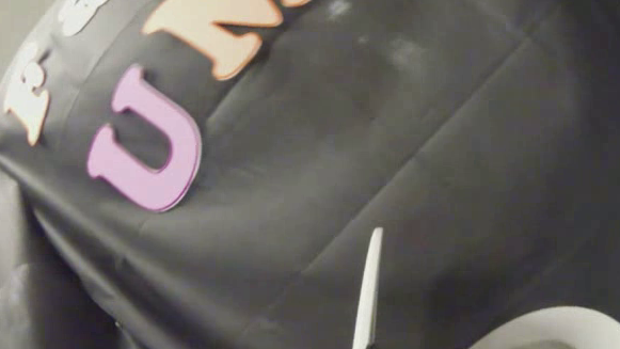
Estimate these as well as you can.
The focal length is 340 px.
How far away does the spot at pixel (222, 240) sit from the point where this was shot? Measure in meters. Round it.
about 0.64 meters
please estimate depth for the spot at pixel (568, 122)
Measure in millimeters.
about 428 millimeters
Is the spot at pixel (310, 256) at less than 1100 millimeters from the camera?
yes
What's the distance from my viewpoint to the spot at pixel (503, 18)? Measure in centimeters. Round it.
about 45 centimeters
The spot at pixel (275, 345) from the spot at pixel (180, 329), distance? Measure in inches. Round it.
about 9 inches
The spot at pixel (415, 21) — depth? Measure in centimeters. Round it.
about 50 centimeters
